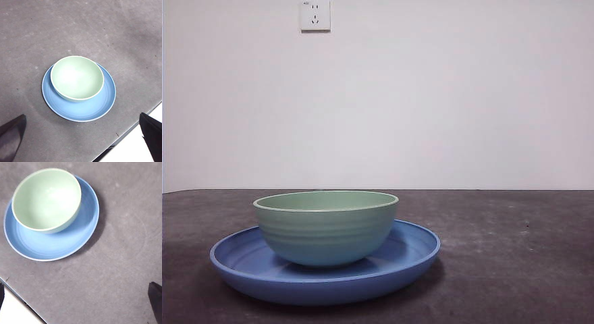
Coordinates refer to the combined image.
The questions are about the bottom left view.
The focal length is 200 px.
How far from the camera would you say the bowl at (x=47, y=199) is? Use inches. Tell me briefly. The depth of the bowl at (x=47, y=199) is 16.8 inches.
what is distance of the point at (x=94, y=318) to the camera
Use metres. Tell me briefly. The range from the camera to the point at (x=94, y=318) is 0.333 metres.
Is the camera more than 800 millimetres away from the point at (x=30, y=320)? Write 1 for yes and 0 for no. 0
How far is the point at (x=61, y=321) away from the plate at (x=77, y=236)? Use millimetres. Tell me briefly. The point at (x=61, y=321) and the plate at (x=77, y=236) sit about 158 millimetres from each other.
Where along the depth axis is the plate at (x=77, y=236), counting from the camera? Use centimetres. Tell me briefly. Along the camera's viewing axis, the plate at (x=77, y=236) is 38.5 centimetres out.
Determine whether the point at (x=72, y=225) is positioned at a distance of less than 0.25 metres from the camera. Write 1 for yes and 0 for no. 0
